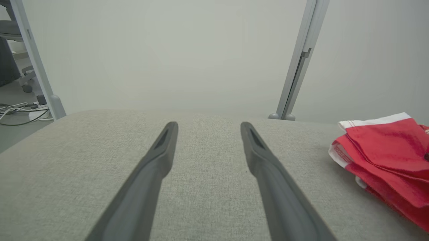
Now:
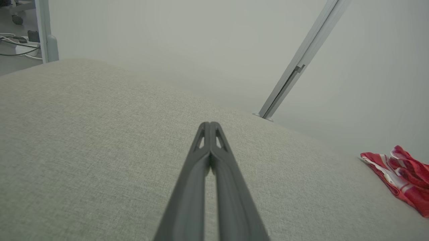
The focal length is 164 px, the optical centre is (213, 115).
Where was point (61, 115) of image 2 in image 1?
[51, 189]
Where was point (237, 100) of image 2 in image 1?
[248, 106]
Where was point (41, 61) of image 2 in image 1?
[52, 120]
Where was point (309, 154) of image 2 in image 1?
hidden
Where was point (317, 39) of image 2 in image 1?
[317, 16]
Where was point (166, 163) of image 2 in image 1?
[177, 222]
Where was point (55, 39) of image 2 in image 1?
[58, 98]
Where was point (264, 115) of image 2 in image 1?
[283, 114]
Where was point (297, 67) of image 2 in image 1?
[303, 52]
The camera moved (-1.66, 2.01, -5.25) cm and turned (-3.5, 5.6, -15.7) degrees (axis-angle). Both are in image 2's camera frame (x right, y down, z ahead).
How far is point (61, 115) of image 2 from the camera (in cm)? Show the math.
Match in image 1: (51, 189)
Lens distortion: too large to triangulate
Depth by eye ≈ 22.4 cm
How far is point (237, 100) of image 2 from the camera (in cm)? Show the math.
Match in image 1: (248, 106)
Lens distortion: small
With the camera's turn undone = (248, 106) rotated by (3.5, -5.6, 15.7) degrees = (234, 104)
Disparity in y = 104 − 100 = 4 px, too small to triangulate
Depth by eye ≈ 75.4 cm
